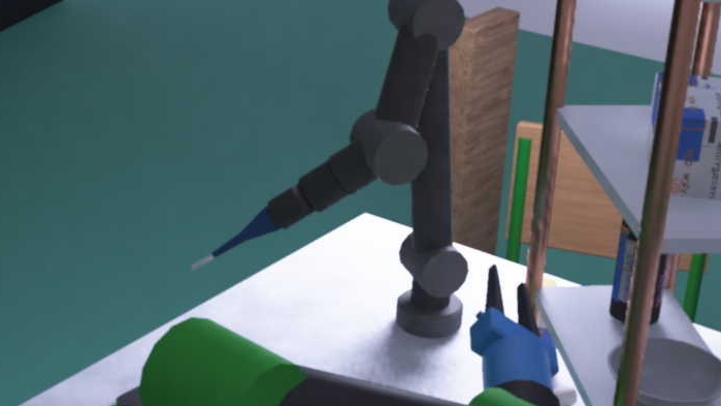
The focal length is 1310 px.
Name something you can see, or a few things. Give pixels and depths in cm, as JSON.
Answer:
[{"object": "box", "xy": [701, 137], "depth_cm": 115.4}, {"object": "bowl", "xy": [677, 375], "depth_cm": 130.2}]

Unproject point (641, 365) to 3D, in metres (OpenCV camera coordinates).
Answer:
(0.242, 0.140, 1.135)

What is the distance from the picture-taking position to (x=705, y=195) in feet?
3.855

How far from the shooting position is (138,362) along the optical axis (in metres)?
1.720

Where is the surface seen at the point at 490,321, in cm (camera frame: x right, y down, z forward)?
(12.7, 11.6, 128.4)

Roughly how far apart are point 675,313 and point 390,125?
0.402m

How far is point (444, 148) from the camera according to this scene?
1.714 m

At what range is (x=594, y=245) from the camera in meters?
2.756

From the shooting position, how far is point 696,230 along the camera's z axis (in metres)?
1.112

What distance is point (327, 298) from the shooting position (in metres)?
1.906

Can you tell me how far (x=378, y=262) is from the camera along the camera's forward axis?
6.618ft

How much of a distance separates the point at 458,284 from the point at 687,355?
0.527 m

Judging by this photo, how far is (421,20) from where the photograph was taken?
1.612 metres
